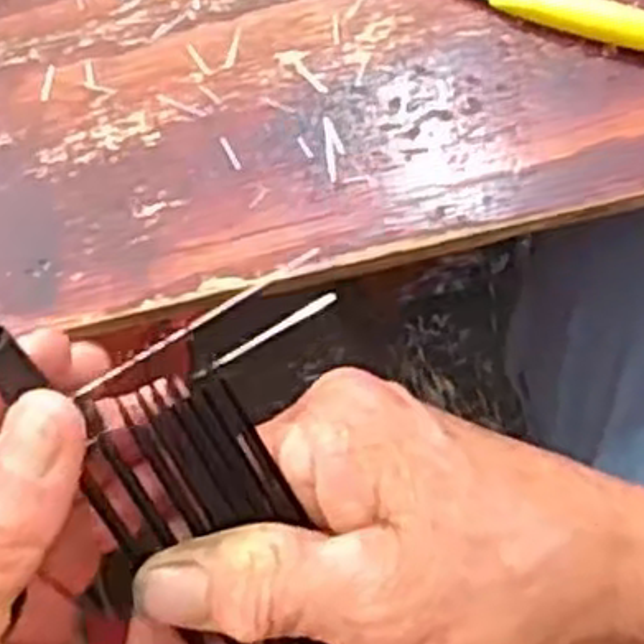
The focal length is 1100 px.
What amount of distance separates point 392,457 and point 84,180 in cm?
16.3

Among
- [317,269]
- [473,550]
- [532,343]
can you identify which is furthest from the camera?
[532,343]

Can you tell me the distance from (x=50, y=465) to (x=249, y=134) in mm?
149

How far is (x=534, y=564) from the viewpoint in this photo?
0.803 feet

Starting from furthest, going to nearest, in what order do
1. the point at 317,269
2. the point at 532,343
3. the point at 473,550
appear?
the point at 532,343
the point at 317,269
the point at 473,550

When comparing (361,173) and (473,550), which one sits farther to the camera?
(361,173)

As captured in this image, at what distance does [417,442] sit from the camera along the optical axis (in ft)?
0.847

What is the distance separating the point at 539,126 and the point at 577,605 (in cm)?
16.6

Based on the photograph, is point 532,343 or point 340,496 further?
point 532,343

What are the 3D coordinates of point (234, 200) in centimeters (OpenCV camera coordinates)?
(-2.7, -3.9, 35.4)

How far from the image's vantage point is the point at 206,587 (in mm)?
265

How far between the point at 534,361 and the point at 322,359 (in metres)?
0.539

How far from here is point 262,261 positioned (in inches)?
13.81

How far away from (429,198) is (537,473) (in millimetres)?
121

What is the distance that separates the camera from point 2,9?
381mm

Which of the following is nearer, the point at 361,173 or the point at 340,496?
the point at 340,496

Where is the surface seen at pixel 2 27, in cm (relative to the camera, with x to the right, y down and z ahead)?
(-10.8, -10.0, 38.0)

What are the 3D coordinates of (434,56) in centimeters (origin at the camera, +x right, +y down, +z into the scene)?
(3.7, -8.8, 36.0)

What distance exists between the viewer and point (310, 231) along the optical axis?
35.1cm

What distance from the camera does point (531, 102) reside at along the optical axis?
0.354 m

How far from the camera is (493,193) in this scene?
0.351m

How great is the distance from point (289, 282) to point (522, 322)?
8.51 inches

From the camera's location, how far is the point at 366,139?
0.356m
